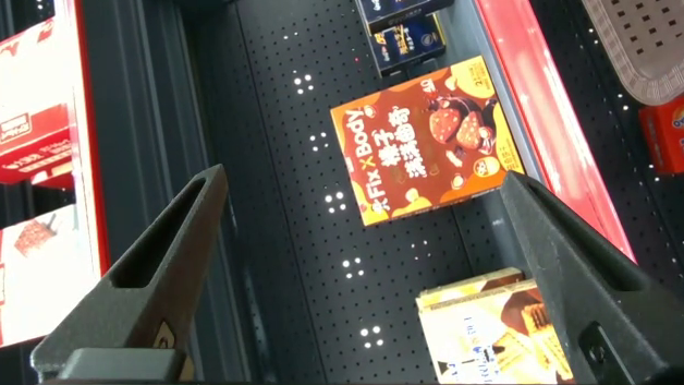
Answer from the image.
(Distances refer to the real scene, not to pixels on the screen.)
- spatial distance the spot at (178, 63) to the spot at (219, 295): 41.8 centimeters
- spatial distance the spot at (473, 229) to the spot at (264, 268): 36.3 centimeters
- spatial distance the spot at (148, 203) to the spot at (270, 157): 21.9 centimeters
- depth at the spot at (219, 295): 59.6 centimeters
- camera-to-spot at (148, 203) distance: 50.4 centimeters
